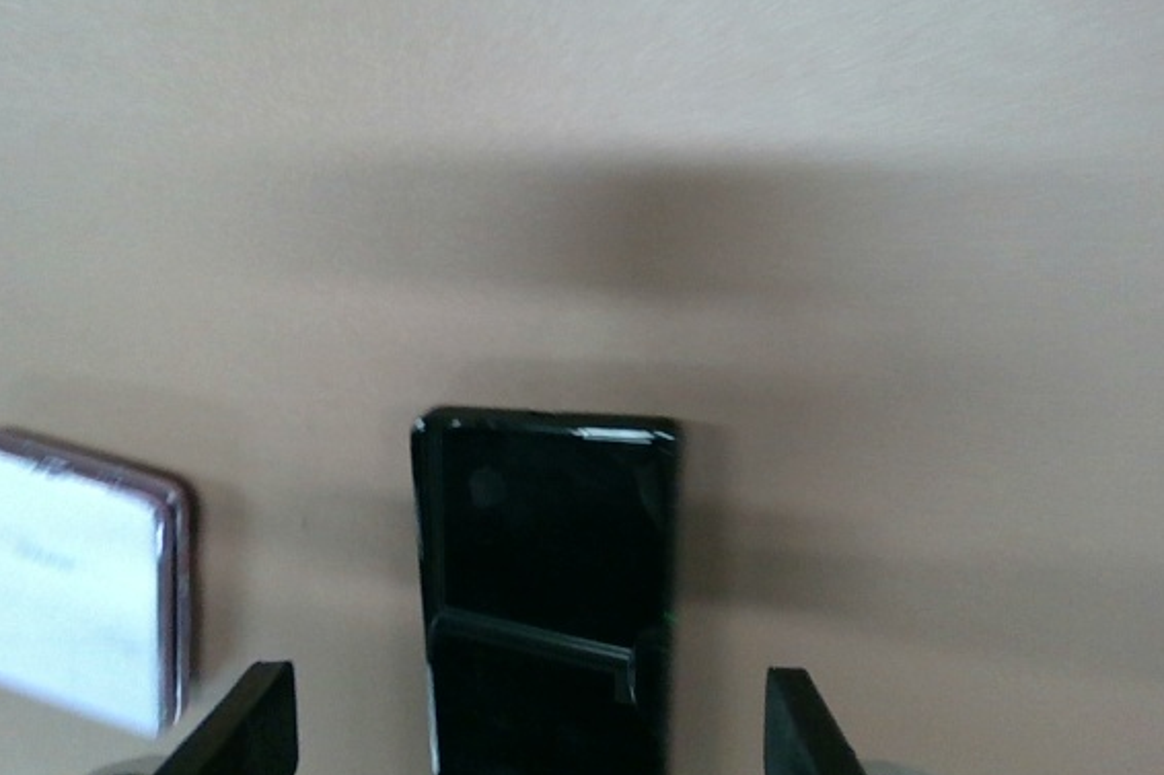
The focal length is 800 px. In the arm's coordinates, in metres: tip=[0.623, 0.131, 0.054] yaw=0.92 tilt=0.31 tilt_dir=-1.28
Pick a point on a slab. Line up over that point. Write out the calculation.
Slab: pixel (546, 603)
Going straight down, the gripper lands at: (576, 559)
Offset right in the image: about -0.008 m
Offset up in the image: about -0.014 m
Image right, in the arm's axes = (cos(yaw), sin(yaw)) = (cos(0.92), sin(0.92)) = (0.606, 0.796)
Image up, in the arm's axes = (-sin(yaw), cos(yaw)) = (-0.796, 0.606)
Move = offset right * image right + offset up * image up = -0.008 * (0.606, 0.796) + (-0.014) * (-0.796, 0.606) = (0.006, -0.015) m
New position = tip + move = (0.623, 0.131) + (0.006, -0.015) = (0.629, 0.116) m
Length of the move = sqrt(0.006^2 + (-0.015)^2) = 0.016 m
Lined up to begin with (within 0.02 m)? 0.016 < 0.02, so yes
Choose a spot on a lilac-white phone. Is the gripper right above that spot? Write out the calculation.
Lilac-white phone: pixel (62, 603)
Going straight down, the gripper lands at: (576, 559)
Offset right in the image: about -0.158 m
Offset up in the image: about -0.027 m
Image right, in the arm's axes = (cos(yaw), sin(yaw)) = (cos(0.92), sin(0.92)) = (0.606, 0.796)
Image up, in the arm's axes = (-sin(yaw), cos(yaw)) = (-0.796, 0.606)
Move = offset right * image right + offset up * image up = -0.158 * (0.606, 0.796) + (-0.027) * (-0.796, 0.606) = (-0.074, -0.142) m
New position = tip + move = (0.623, 0.131) + (-0.074, -0.142) = (0.549, -0.011) m
Length of the move = sqrt((-0.074)^2 + (-0.142)^2) = 0.160 m
Lined up (within 0.02 m)? 0.160 >= 0.02, so no
